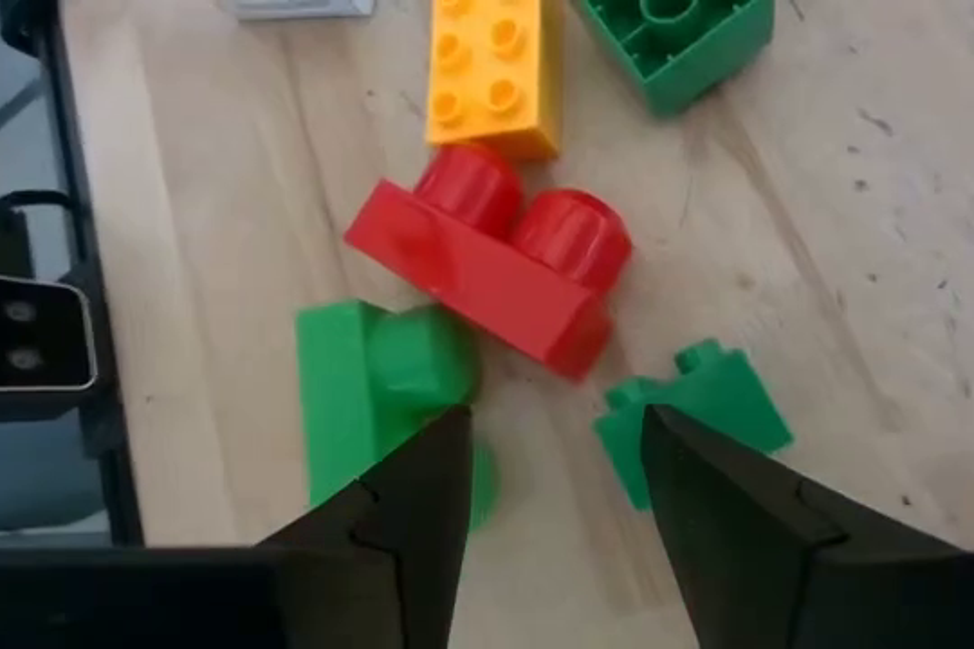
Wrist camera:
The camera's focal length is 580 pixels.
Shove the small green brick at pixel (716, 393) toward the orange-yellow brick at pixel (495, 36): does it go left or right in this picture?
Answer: Left
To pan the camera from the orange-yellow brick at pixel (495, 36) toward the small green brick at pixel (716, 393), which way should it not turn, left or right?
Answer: Left
